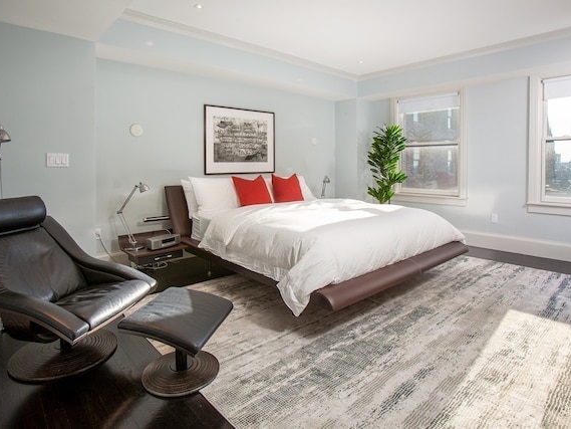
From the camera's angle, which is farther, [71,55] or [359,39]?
[359,39]

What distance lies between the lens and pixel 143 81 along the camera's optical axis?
13.5 feet

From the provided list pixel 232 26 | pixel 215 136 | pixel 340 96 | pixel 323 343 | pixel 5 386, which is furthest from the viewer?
pixel 340 96

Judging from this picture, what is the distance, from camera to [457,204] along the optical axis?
18.0ft

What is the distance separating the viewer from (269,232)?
3.11m

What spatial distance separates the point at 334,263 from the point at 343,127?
4.13 m

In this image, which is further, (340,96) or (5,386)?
(340,96)

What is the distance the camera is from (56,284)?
2.38 metres

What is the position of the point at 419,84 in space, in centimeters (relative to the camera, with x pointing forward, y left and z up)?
(530, -194, 187)

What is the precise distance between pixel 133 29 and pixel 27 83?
113 cm

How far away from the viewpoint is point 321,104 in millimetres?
6175

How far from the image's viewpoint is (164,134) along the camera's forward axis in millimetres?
4330

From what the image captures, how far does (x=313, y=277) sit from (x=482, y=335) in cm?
126

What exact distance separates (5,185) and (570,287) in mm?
5161

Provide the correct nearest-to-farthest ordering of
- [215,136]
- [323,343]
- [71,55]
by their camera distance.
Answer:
[323,343], [71,55], [215,136]

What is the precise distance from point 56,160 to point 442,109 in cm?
515

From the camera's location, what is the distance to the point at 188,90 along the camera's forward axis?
4501 mm

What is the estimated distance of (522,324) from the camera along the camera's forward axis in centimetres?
278

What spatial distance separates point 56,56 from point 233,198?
7.37ft

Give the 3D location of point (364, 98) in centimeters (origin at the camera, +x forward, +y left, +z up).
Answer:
(610, -132, 192)

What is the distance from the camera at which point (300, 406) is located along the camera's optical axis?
6.04ft

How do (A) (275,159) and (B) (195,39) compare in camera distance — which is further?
(A) (275,159)

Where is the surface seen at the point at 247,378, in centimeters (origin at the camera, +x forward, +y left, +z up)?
(208, 22, -94)
